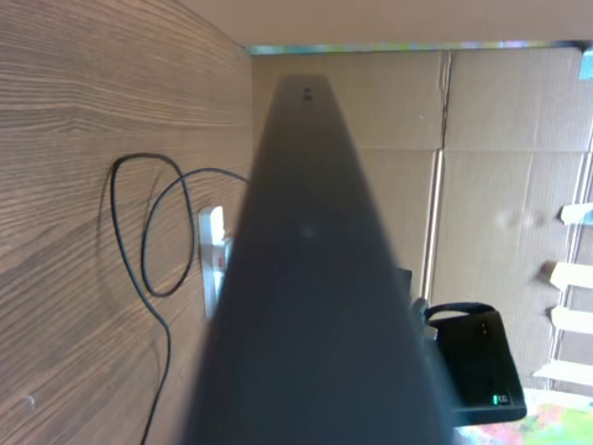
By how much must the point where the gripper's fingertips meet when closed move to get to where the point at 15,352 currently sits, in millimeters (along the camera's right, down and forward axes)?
(-214, 68, 204)

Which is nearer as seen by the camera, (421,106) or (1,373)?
(1,373)

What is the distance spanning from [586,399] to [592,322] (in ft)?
0.694

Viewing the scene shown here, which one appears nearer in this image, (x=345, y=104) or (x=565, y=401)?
(x=345, y=104)

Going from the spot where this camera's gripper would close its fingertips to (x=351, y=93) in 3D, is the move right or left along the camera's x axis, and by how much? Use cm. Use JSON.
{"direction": "right", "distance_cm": 13.3}

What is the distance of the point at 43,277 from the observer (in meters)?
0.325

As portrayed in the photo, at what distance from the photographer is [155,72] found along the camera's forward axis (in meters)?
0.501

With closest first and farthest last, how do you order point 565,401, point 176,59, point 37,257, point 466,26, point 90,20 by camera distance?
point 37,257 < point 90,20 < point 176,59 < point 466,26 < point 565,401

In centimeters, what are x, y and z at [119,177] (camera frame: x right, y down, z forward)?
(-19.6, -5.0, 43.1)

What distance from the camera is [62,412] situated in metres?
0.353

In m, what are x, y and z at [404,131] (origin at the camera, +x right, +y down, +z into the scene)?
(0.247, -0.209, 0.940)

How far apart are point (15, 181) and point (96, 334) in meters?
0.183

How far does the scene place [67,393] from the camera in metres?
0.360

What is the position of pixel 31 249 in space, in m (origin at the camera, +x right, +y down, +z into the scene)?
(-0.216, 0.022, 0.312)

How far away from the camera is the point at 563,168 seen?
0.909 meters

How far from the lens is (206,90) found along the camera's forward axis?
67.6 cm

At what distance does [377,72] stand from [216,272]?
22.96 inches

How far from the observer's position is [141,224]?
1.582 ft

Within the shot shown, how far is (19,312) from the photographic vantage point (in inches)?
11.86

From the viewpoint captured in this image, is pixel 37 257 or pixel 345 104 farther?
pixel 345 104

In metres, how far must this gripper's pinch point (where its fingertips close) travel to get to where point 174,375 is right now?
0.566

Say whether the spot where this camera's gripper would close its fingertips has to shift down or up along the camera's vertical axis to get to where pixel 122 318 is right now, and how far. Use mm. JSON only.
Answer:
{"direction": "down", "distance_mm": 76}

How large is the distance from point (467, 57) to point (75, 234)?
2.827ft

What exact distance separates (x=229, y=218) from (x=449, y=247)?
1.750ft

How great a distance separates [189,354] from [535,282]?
2.664 feet

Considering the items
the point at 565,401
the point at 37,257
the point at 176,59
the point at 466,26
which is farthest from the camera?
the point at 565,401

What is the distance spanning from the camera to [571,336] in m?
0.996
